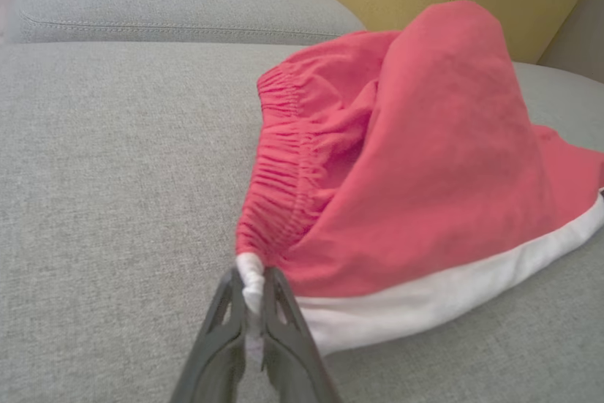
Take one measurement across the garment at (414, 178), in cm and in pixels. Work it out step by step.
True size ≈ 14.2 cm
Endpoints: (337, 39), (482, 302)
Size in pixels = √((482 - 337)² + (302 - 39)²) = 300 px
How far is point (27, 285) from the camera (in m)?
0.13
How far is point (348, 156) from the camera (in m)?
0.15
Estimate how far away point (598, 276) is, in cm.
17.6
